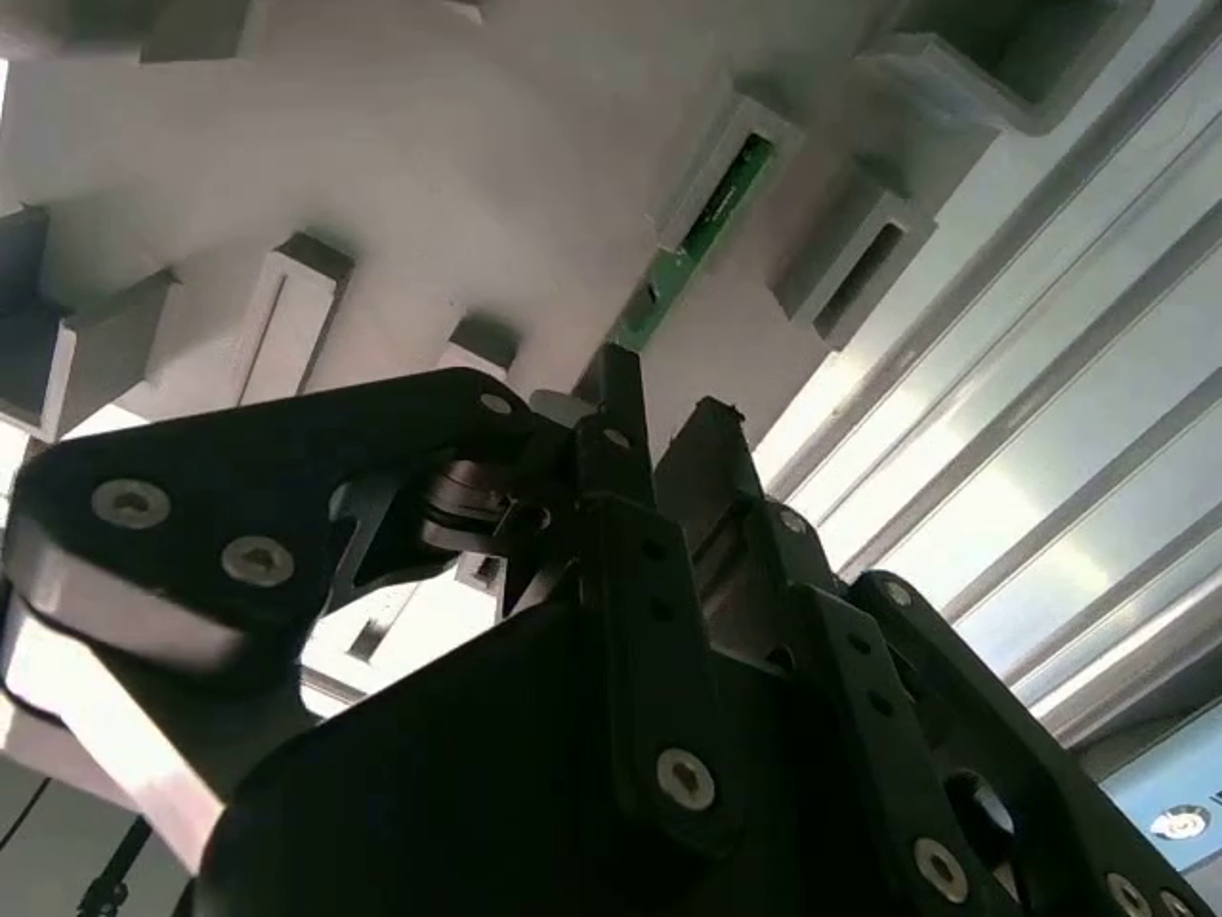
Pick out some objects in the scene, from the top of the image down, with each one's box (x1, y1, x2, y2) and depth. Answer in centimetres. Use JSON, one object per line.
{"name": "gray slotted block", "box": [653, 82, 804, 252], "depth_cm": 15.5}
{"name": "gray slotted block", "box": [773, 164, 936, 350], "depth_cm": 16.5}
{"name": "gray slotted block", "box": [235, 233, 355, 405], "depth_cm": 18.7}
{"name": "gray slotted block", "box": [435, 313, 519, 596], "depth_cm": 20.0}

